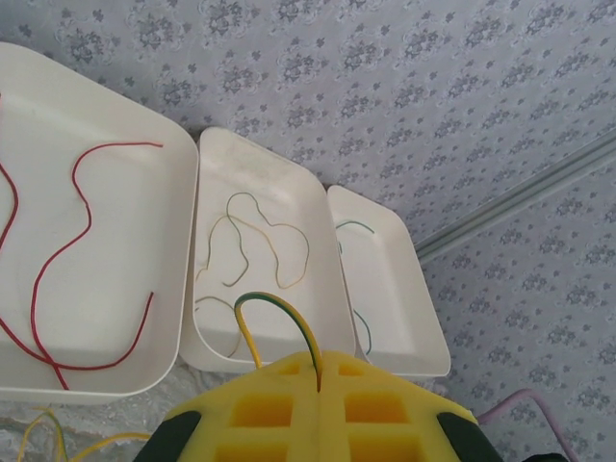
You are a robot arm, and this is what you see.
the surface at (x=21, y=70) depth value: 43.3 centimeters
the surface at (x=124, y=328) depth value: 41.3 centimeters
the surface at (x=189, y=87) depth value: 52.5 centimeters
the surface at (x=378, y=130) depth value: 64.7 centimeters
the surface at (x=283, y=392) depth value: 7.1 centimeters
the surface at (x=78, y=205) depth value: 44.9 centimeters
